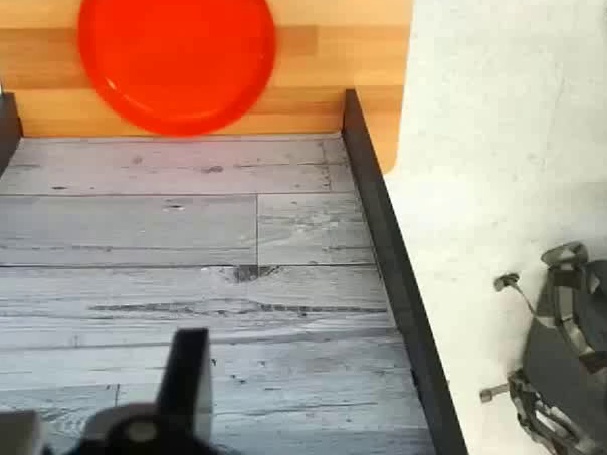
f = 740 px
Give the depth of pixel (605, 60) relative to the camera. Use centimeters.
Roughly 126.1 cm from the viewpoint.
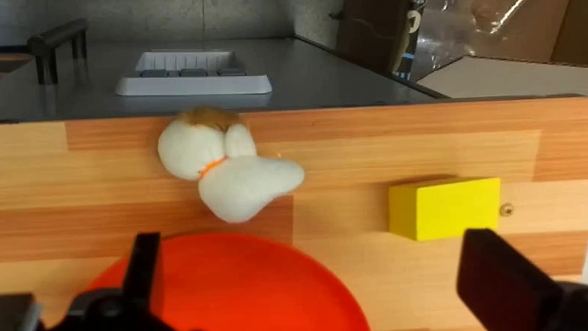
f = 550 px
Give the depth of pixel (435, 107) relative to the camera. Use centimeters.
Roughly 29.3 cm from the viewpoint.
